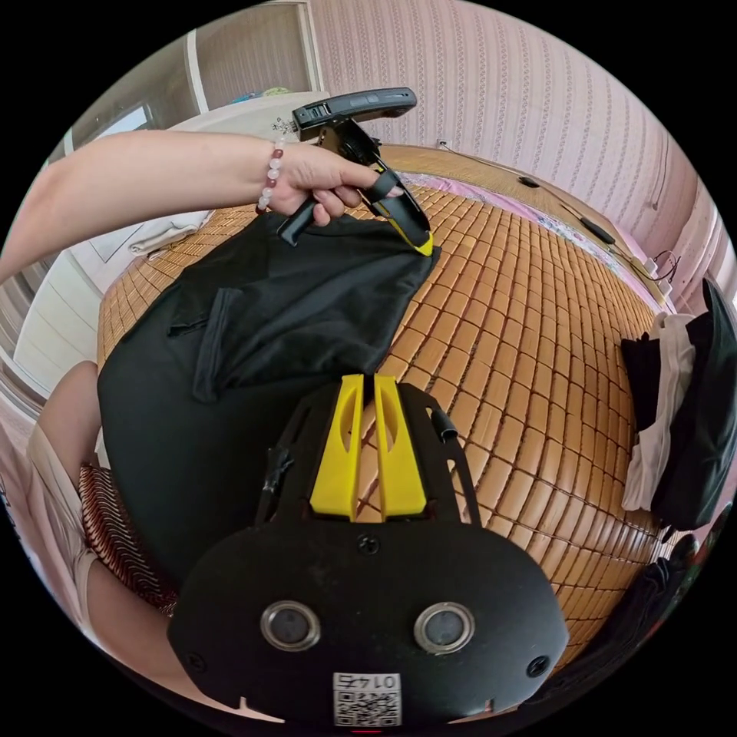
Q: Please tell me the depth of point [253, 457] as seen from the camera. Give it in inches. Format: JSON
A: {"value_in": 6.0}
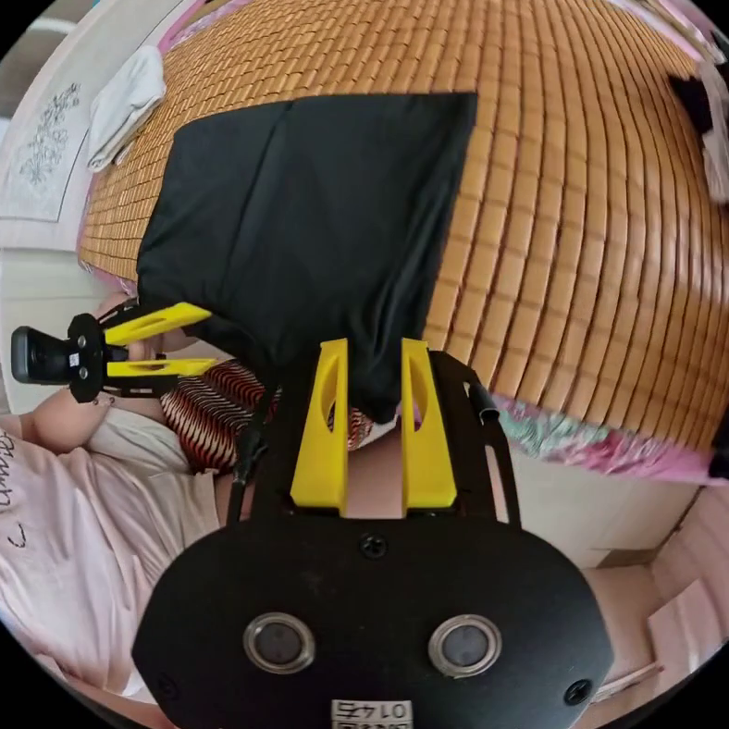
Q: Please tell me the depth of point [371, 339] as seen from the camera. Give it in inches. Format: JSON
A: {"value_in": 8.5}
